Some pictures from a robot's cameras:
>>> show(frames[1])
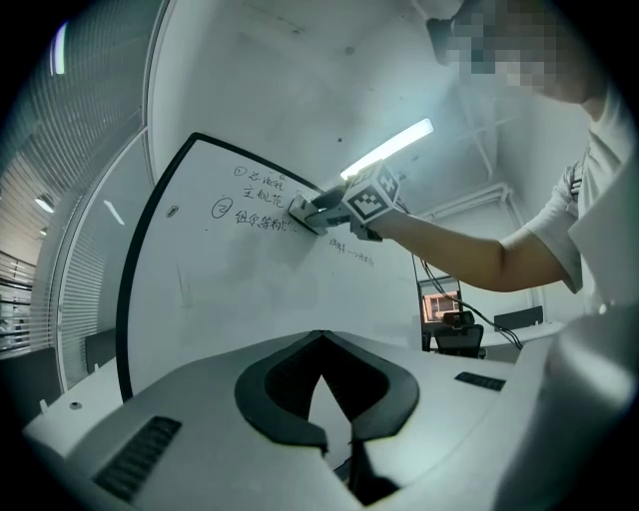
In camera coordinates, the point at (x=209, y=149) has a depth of 25 cm.
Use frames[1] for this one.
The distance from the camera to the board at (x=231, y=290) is 23 cm.
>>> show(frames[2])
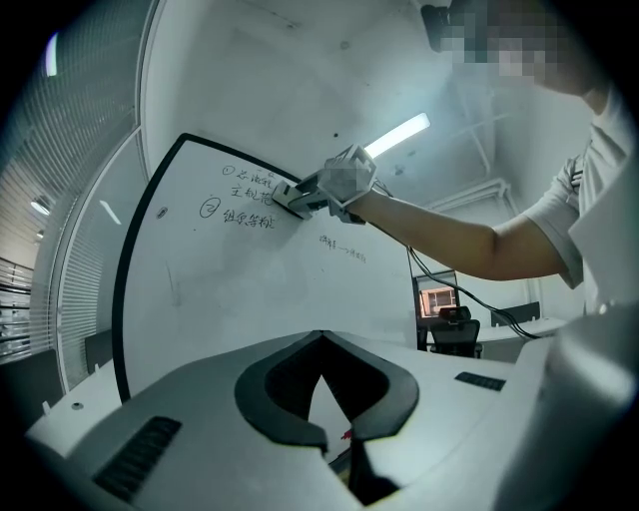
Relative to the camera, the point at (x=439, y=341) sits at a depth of 142 cm.
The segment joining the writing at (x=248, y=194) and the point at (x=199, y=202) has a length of 11 cm.
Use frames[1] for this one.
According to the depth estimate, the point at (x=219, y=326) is 20 cm from the camera.
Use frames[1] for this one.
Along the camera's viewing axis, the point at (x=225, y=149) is 28 cm out.
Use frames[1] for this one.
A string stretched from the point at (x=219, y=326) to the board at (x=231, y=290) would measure 6 cm.
